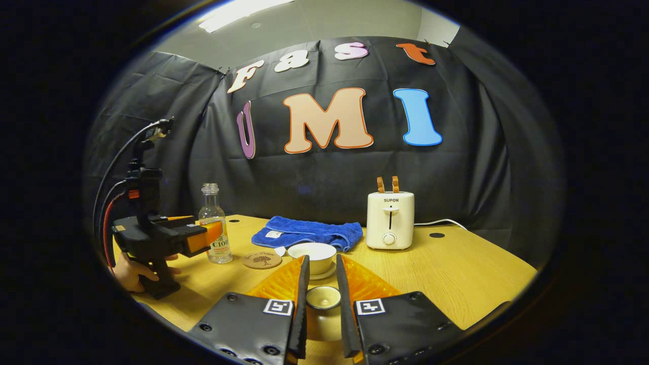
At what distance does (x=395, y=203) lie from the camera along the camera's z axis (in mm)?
370

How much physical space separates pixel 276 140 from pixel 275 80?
458mm

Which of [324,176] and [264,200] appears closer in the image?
[324,176]

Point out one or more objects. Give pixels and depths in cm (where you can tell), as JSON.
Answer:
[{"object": "lid", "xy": [321, 298], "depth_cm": 8.8}, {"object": "coaster", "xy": [262, 260], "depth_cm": 33.2}, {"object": "uncovered teacup", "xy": [312, 255]}]

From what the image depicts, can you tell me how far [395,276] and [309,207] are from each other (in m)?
0.506

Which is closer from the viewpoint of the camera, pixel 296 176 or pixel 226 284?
pixel 226 284

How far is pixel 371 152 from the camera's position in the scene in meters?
0.596

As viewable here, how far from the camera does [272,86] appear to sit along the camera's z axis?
73.4 cm

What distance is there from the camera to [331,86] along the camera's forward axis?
62.6cm

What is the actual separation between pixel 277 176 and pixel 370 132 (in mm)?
471

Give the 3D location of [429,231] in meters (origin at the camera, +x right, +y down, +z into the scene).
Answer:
(0.392, 0.190, 0.496)

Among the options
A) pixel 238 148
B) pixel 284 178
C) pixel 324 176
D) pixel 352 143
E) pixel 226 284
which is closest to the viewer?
pixel 226 284

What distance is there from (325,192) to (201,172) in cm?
80.2

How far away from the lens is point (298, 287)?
0.267 ft

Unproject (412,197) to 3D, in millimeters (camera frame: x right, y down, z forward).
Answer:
(221, 31, 365)

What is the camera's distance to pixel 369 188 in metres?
0.613

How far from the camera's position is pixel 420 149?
53.5cm

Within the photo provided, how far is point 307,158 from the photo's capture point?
26.62 inches
